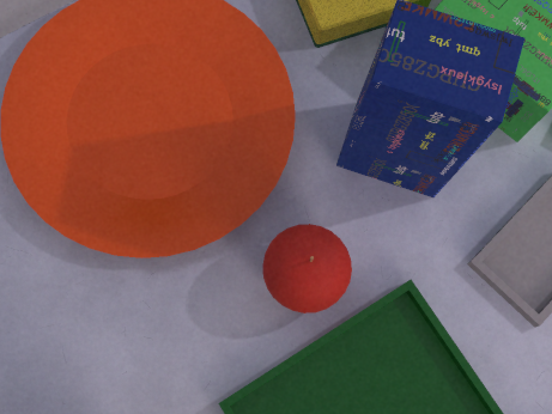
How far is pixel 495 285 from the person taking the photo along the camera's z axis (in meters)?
0.658

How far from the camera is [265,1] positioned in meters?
0.723

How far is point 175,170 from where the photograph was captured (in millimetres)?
674

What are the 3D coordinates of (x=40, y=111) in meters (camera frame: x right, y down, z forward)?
(-0.199, -0.080, 0.674)

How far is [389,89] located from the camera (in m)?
0.517

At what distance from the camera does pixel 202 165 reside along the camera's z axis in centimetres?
67.6

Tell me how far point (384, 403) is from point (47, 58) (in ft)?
1.313

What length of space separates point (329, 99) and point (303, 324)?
0.643ft

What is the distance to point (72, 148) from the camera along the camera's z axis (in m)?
0.674

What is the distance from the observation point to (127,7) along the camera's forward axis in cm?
70.0

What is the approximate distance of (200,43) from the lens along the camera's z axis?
70.1cm

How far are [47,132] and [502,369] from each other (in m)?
0.419

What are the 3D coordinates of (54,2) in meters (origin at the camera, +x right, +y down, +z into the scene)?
(-0.384, -0.354, 1.385)

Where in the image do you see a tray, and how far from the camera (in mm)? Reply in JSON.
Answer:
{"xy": [547, 248], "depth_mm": 675}
